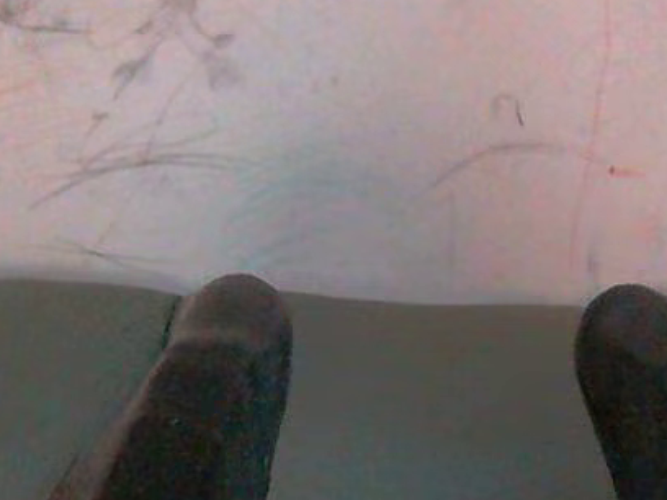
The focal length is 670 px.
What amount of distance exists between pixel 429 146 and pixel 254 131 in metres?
0.187

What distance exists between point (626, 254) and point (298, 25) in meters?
0.443

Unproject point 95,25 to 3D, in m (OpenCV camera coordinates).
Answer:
(-0.234, -0.222, 0.679)

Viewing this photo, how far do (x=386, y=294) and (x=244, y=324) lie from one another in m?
0.643

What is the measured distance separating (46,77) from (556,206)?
1.804 ft

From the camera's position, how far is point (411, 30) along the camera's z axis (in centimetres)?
70.2

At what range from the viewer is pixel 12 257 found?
0.696 metres

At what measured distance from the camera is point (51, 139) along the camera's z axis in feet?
2.257

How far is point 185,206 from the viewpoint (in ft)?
2.311

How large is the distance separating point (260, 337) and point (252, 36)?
2.147ft

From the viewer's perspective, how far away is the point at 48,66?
680mm

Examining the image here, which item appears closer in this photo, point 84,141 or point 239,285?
point 239,285

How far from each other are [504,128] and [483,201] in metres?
0.084

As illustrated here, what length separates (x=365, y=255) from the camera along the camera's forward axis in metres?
0.720

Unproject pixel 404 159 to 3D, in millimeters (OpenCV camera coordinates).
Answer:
(78, -98, 715)

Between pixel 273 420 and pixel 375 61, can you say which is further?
pixel 375 61

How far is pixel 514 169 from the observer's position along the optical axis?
72.3cm

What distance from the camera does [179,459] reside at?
62 millimetres

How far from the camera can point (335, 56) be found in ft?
2.296

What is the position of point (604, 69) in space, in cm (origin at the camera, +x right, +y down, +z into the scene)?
(30.3, -20.2, 71.9)

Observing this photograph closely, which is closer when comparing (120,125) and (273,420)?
(273,420)
